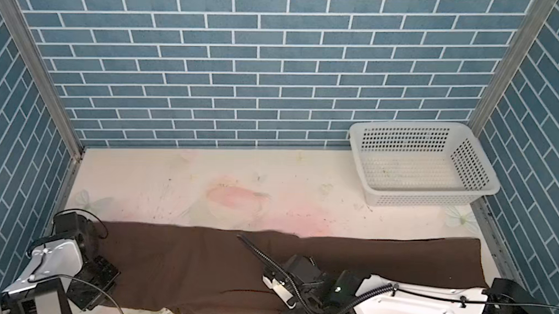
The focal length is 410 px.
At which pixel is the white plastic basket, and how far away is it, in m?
(418, 163), 1.202 m
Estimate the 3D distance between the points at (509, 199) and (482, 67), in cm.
35.3
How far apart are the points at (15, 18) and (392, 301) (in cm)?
97.8
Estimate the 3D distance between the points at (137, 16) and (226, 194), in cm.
49.8
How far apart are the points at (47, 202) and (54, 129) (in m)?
0.215
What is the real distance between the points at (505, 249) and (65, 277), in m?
1.070
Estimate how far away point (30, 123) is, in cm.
102.9
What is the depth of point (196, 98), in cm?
113.0
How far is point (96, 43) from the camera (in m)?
0.998
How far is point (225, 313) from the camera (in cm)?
88.2
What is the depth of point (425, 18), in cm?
95.4
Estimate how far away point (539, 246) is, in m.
0.944
